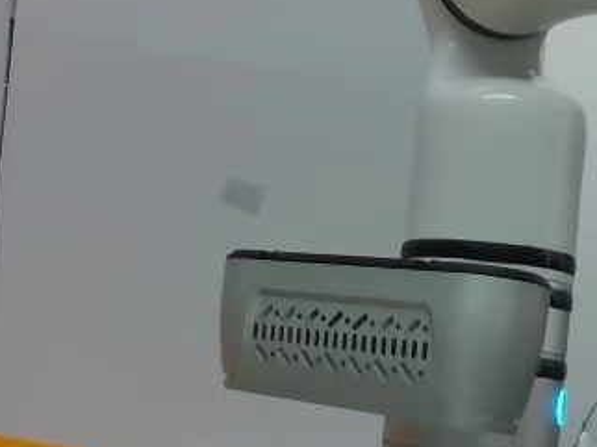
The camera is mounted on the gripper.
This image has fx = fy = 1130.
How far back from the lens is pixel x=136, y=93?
around 85.7 cm

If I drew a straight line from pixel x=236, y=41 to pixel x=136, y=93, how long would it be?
around 8.6 cm

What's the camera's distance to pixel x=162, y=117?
around 85.2 cm

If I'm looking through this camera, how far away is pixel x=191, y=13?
around 85.0 cm

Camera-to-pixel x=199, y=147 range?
around 84.6 cm

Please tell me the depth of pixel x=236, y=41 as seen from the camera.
around 84.3 cm

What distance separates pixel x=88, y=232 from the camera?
around 86.1 cm

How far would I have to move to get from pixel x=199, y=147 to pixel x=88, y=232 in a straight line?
around 10.9 cm

